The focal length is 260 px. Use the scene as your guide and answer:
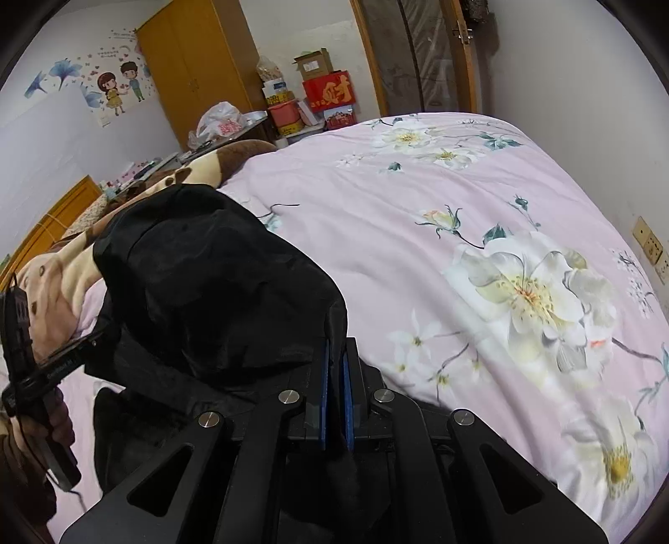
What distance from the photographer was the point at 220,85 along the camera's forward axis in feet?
4.567

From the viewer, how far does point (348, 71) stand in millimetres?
1660

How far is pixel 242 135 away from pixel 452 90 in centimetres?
206.3

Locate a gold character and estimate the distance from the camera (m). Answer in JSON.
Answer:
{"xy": [333, 92], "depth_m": 1.732}

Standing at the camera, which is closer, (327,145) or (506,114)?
(327,145)

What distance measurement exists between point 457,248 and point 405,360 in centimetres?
15.1

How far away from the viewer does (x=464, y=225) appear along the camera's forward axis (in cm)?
30.4

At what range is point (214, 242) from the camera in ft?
0.433

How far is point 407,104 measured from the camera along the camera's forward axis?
2.043 meters

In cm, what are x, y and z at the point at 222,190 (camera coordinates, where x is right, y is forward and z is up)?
(-34.0, 69.1, 27.9)

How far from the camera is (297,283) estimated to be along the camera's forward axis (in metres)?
0.129

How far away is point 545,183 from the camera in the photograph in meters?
0.287

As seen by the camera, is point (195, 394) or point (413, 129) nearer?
point (195, 394)

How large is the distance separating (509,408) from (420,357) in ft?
0.319

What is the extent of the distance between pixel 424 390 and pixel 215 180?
2.629 ft

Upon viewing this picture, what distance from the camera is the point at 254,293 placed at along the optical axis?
129 mm

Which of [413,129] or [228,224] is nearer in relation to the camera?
[228,224]

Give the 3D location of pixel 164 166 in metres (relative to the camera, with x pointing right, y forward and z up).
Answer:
(-1.004, 1.152, 0.682)
